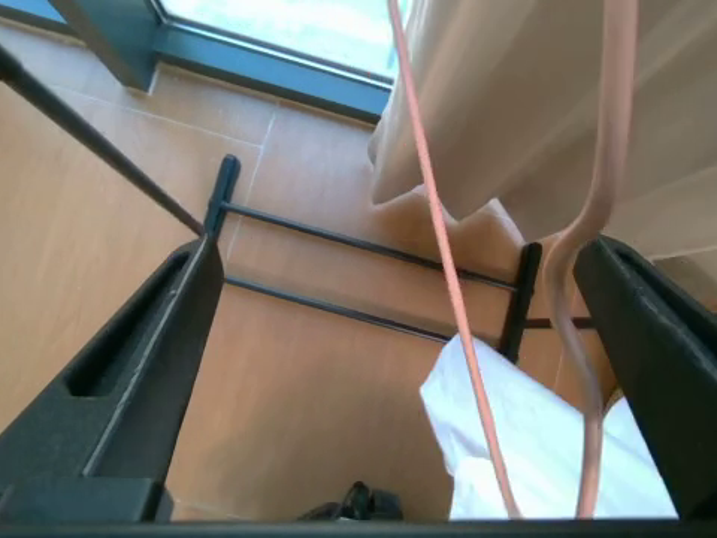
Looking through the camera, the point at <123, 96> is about 1.20 m away.
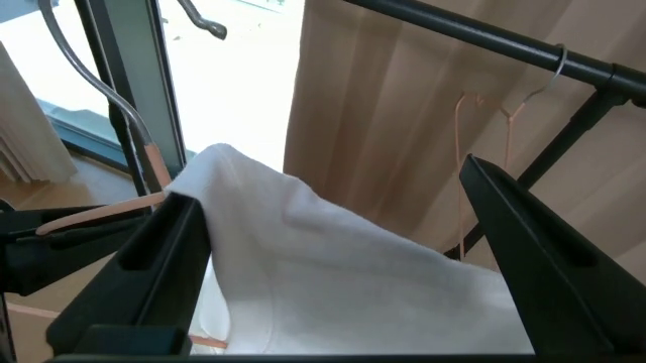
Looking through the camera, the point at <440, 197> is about 0.78 m away.
